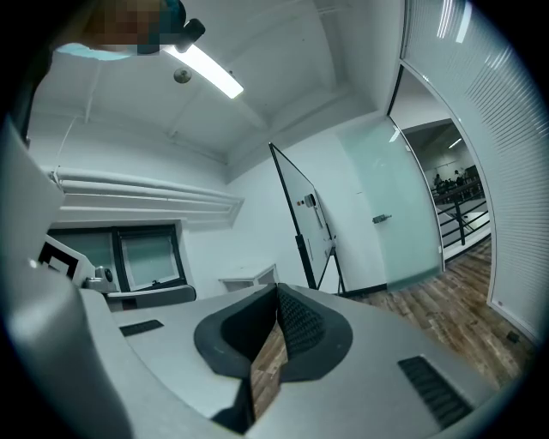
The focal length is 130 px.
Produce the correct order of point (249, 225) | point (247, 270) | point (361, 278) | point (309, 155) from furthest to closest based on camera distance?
point (249, 225) → point (247, 270) → point (309, 155) → point (361, 278)

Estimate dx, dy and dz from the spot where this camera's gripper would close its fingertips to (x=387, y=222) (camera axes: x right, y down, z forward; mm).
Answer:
(1413, -26, 1250)

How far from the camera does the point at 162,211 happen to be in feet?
4.838

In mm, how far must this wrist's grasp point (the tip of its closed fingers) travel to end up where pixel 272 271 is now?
2202

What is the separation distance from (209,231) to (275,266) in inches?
51.72

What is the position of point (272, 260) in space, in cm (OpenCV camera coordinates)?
(-7.6, 69.6, 220.0)

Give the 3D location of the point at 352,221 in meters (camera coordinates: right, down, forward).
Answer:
(1.013, 0.017, 1.578)

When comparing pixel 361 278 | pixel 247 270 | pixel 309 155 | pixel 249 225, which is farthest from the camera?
pixel 249 225

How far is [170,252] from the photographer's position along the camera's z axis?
1.698m

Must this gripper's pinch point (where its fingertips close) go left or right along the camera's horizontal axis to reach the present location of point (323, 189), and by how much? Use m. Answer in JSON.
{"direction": "right", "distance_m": 0.676}

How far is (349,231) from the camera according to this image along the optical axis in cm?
160.1

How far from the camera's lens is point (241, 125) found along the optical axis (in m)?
2.182

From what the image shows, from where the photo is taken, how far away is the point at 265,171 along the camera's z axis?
7.335 ft

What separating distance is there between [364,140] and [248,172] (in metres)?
2.045

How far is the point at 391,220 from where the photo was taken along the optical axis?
132.8 centimetres

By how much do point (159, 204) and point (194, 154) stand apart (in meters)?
1.236

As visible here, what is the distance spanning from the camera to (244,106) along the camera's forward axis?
1662mm

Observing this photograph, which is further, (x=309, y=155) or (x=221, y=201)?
(x=221, y=201)

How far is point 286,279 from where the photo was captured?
2.084 m

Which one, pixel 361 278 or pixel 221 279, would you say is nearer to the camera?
pixel 361 278

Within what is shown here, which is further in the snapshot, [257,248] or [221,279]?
[257,248]

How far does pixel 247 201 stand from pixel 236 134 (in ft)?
4.815

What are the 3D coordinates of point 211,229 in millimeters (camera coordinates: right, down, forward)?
(-1165, 161, 2170)

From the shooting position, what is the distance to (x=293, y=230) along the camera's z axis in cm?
200.9

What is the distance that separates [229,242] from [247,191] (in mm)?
1053

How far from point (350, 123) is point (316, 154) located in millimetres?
740

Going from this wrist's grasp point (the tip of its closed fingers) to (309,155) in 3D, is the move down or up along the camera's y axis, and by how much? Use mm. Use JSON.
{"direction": "up", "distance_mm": 1049}
